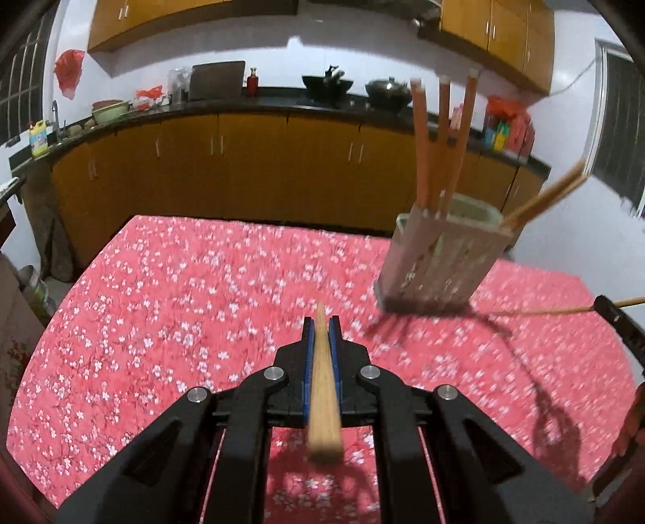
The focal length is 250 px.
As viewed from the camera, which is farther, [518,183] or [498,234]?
[518,183]

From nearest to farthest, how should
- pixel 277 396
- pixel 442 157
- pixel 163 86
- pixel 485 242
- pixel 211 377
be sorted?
pixel 277 396, pixel 442 157, pixel 211 377, pixel 485 242, pixel 163 86

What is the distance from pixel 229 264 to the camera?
32.8 centimetres

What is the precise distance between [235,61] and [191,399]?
6.524 feet

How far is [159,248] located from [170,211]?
136.7cm

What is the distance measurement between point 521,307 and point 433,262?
0.268m

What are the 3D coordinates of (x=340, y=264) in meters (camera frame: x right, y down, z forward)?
(0.027, 0.003, 0.360)

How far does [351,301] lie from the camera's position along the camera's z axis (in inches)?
12.15

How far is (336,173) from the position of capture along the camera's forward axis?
1331mm

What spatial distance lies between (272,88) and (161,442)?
1898 millimetres

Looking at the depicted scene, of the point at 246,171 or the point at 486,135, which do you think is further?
the point at 486,135

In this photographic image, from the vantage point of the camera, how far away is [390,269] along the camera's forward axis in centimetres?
28.2

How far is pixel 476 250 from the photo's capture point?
0.236m

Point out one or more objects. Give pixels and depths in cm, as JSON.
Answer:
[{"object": "chopstick", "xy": [322, 382], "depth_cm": 7.8}]

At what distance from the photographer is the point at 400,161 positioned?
1.284 m

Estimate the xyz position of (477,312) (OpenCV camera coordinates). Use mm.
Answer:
(235, 76, 317)

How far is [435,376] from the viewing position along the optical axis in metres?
0.233

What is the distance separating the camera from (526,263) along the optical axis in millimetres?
1552
